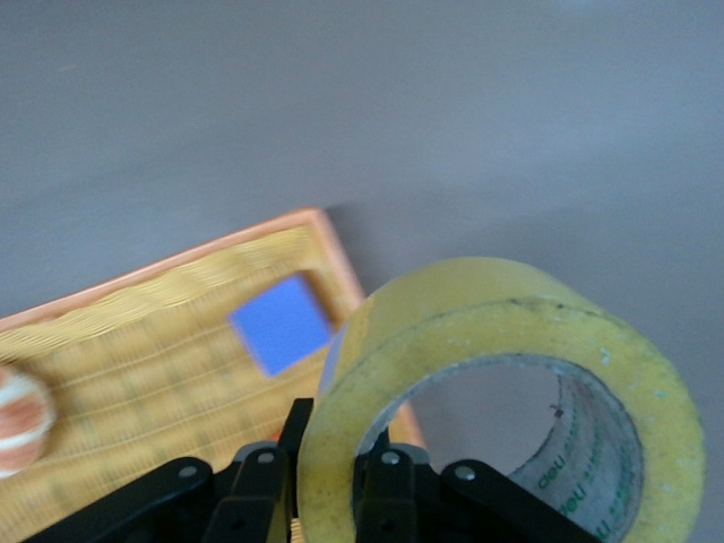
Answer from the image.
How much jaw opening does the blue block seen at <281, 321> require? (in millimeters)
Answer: Approx. 67 millimeters.
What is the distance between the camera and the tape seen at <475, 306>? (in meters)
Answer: Approx. 0.105 meters.
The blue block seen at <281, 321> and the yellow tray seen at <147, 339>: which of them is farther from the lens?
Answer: The yellow tray.
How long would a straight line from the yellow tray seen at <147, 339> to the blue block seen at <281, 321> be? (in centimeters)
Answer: Approx. 14.6 centimeters.
